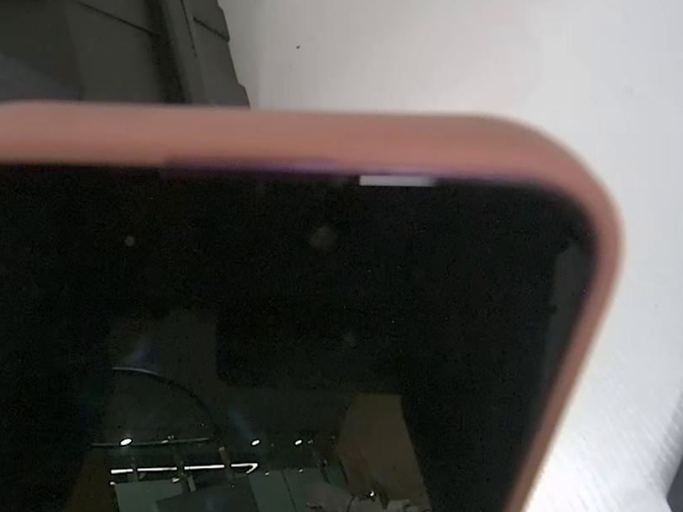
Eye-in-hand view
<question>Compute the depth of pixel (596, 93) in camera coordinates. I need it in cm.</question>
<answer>28.6 cm</answer>
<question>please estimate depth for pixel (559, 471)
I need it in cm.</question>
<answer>30.6 cm</answer>
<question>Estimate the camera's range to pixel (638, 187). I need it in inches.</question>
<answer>11.3 in</answer>
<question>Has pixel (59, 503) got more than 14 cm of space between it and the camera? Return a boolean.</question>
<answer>false</answer>
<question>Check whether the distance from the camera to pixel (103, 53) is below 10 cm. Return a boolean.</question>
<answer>false</answer>
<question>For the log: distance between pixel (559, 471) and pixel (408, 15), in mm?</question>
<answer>223 mm</answer>
